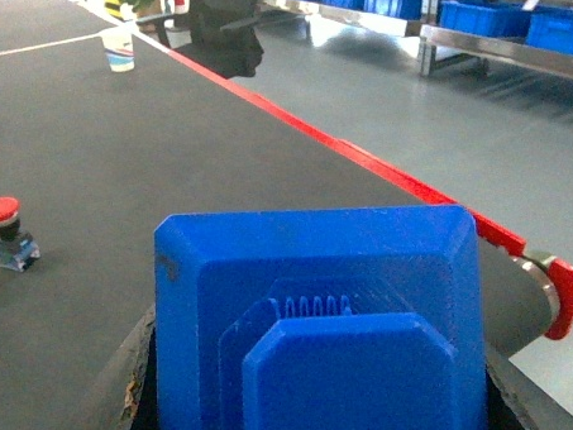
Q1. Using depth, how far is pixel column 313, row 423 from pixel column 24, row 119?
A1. They're about 103.1 cm apart.

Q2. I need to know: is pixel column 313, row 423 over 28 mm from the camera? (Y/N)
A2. Y

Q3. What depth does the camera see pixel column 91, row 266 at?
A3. About 56.2 cm from the camera.

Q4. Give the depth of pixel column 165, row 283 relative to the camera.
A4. 7.0 cm, roughly.

